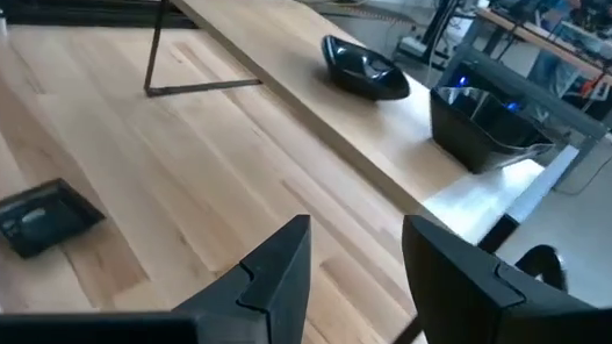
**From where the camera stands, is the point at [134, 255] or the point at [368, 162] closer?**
The point at [368, 162] is nearer the lens.

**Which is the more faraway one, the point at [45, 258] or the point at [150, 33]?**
The point at [150, 33] sits farther back.

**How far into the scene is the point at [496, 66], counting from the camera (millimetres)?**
Close to 2719 mm.

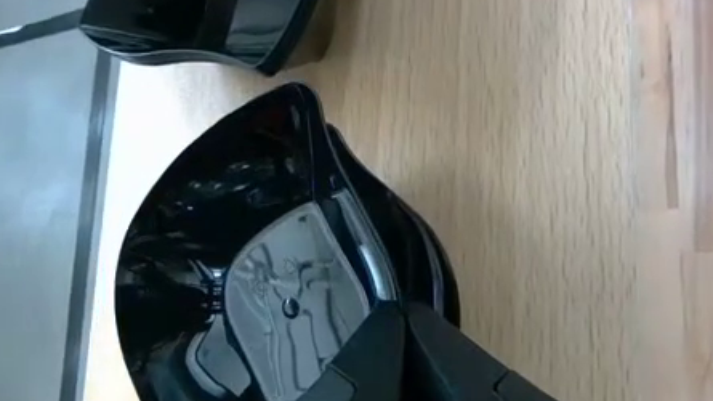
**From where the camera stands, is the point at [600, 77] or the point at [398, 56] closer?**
The point at [600, 77] is nearer the lens.

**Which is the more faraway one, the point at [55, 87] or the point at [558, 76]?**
The point at [55, 87] sits farther back.

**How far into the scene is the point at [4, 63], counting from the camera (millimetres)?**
Close to 2079 mm.

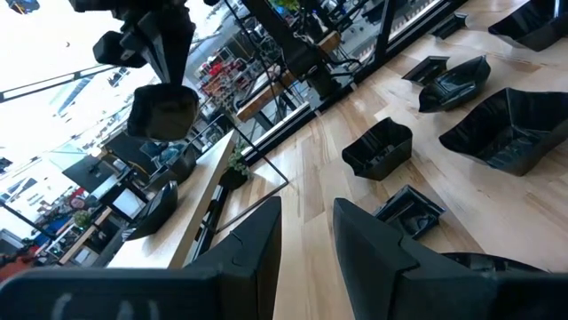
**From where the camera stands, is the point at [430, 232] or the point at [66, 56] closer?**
The point at [430, 232] is nearer the lens.

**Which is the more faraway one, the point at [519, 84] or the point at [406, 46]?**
The point at [406, 46] sits farther back.

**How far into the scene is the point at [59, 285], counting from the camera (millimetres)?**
Close to 34 mm.

